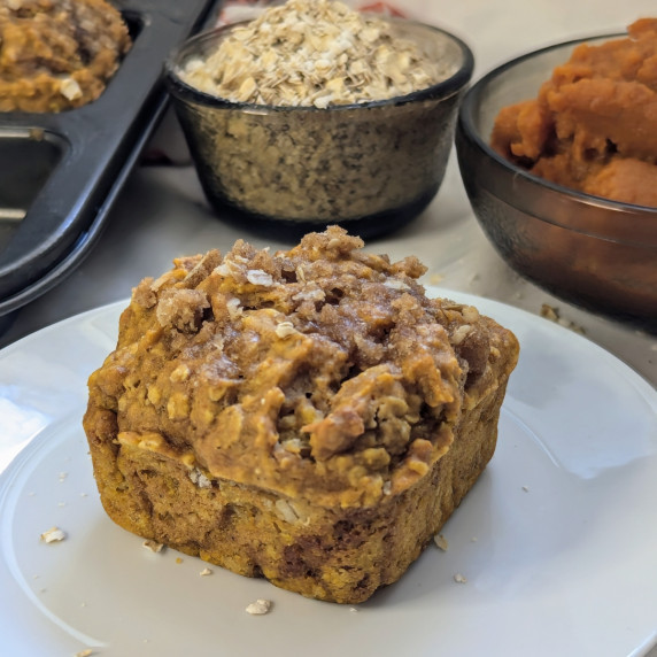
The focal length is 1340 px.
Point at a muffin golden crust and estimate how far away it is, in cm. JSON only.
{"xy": [298, 414], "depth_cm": 27.9}
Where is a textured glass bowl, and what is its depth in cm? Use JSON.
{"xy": [324, 147], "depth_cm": 40.6}
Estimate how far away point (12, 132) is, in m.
0.424
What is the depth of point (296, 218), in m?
0.424
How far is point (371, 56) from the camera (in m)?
0.425
